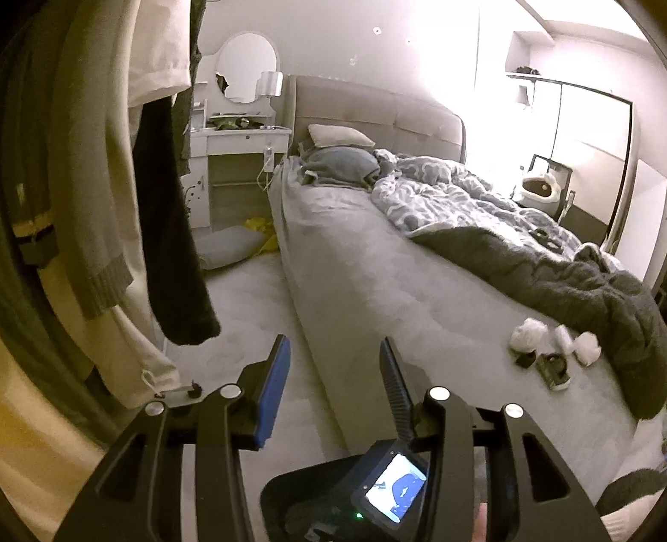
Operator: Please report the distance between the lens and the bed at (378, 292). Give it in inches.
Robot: 19.8 inches
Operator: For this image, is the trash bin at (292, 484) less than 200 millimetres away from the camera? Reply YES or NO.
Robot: NO
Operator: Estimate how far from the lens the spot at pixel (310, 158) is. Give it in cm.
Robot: 126.6 centimetres
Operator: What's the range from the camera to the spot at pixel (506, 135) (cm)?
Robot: 190.7 centimetres
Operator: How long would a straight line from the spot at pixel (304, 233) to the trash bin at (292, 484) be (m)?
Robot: 0.751 metres
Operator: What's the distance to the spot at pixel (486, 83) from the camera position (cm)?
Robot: 175.9 centimetres
